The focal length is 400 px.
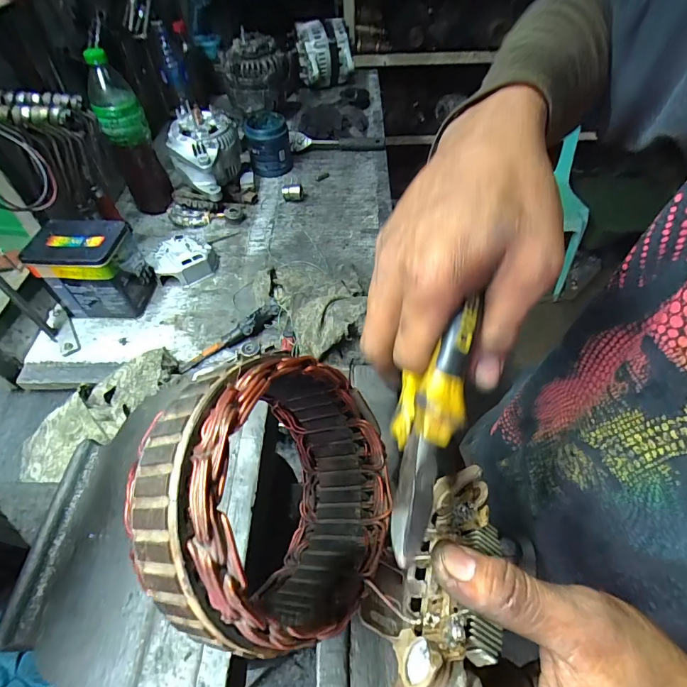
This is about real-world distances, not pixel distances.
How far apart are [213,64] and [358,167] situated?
17.82 inches

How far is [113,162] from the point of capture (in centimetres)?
75.1

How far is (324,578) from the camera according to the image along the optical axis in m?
0.18

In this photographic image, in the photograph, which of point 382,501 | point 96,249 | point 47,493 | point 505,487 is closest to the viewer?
point 382,501

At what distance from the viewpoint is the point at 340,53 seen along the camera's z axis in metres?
1.16

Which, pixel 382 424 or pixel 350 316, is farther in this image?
pixel 350 316

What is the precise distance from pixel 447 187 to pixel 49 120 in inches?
23.81

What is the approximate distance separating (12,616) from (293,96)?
4.188 ft

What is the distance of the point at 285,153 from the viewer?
91.5cm

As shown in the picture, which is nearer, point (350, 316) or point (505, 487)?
point (505, 487)

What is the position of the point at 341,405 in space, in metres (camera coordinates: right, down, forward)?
(-0.001, 0.033, 0.210)

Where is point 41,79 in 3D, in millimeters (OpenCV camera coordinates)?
(-455, -397, 599)

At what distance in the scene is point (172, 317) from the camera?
2.153 feet

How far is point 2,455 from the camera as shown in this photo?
0.56 m

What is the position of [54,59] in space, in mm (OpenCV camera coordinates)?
(-464, -456, 636)

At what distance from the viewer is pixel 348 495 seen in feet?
0.70

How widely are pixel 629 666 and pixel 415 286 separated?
165 millimetres

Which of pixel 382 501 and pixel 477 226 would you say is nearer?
pixel 477 226

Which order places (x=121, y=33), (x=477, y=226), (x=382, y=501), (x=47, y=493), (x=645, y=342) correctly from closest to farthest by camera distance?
(x=477, y=226)
(x=382, y=501)
(x=645, y=342)
(x=47, y=493)
(x=121, y=33)

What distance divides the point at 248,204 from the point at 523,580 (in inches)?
32.87

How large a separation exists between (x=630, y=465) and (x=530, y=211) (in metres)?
0.21

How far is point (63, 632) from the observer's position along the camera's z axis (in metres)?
0.23

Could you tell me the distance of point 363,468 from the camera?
0.701ft
